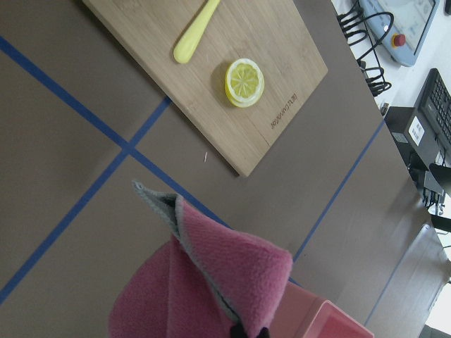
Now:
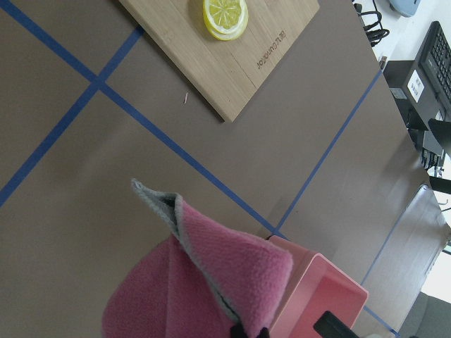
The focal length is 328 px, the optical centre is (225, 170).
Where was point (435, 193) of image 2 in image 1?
[436, 231]
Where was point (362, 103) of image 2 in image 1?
[366, 152]
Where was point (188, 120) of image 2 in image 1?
[207, 176]
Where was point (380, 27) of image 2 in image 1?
[382, 80]
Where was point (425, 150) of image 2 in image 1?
[426, 189]
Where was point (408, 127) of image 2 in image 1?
[409, 168]
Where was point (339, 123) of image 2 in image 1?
[344, 171]
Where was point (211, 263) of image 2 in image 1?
moved
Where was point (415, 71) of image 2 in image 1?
[415, 117]
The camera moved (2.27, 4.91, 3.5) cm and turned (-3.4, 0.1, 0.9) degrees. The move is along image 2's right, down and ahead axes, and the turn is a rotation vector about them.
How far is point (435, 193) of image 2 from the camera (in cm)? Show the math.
In image 1: (436, 231)
Lens distortion: small
Without the rotation = (436, 231) rotated by (3.4, -0.1, -0.9) degrees = (434, 208)
Shift in y = 208 - 193 = 15 px
Pixels from centre = 208 - 170 = 38 px
Depth = (focal length * move down - pixels from centre * move ahead) / shift = (328 * 4.91 - 38 * 3.5) / 15 = (1610.48 - 133) / 15 = 1477.48 / 15 = 98.5 cm
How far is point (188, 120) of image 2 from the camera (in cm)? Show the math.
In image 1: (207, 176)
Lens distortion: small
Without the rotation = (207, 176) rotated by (3.4, -0.1, -0.9) degrees = (206, 157)
Shift in y = 157 - 120 = 37 px
Pixels from centre = 157 - 170 = -13 px
Depth = (focal length * move down - pixels from centre * move ahead) / shift = (328 * 4.91 - (-13) * 3.5) / 37 = (1610.48 - (-45.5)) / 37 = 1655.98 / 37 = 44.8 cm
